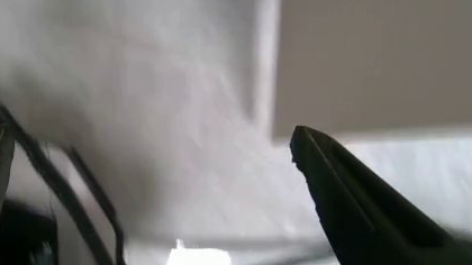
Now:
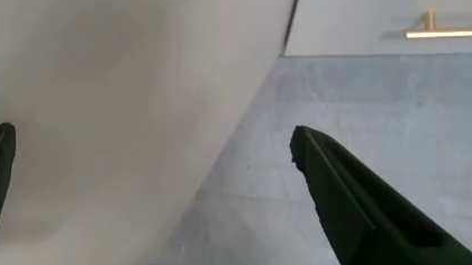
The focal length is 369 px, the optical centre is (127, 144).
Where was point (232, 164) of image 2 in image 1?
[210, 27]
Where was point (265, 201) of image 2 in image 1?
[233, 61]
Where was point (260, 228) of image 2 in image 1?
[225, 83]
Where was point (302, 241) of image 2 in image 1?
[256, 97]
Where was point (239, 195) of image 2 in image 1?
[213, 54]
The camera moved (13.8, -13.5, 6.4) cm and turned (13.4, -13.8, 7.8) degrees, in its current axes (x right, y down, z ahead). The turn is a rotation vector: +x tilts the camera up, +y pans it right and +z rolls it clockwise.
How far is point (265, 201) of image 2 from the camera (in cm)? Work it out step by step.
Same point in image 1: (233, 61)
Lens distortion: small
With the camera's turn undone = (233, 61) rotated by (-13.4, 13.8, -7.8) degrees = (326, 124)
Disparity in y = 124 - 201 = -77 px
Pixels from centre = 124 - 144 = -20 px
Depth = (focal length · move down - pixels from centre · move ahead) / disparity = (369 · (-13.5) - (-20) · 6.4) / (-77) = (-4981.5 - (-128)) / (-77) = -4853.5 / (-77) = 63.0 cm
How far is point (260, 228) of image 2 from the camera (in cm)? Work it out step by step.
Same point in image 1: (225, 83)
Lens distortion: small
With the camera's turn undone = (225, 83) rotated by (-13.4, 13.8, -7.8) degrees = (322, 148)
Disparity in y = 148 - 228 = -80 px
Pixels from centre = 148 - 144 = 4 px
Depth = (focal length · move down - pixels from centre · move ahead) / disparity = (369 · (-13.5) - 4 · 6.4) / (-80) = (-4981.5 - 25.6) / (-80) = -5007.1 / (-80) = 62.6 cm
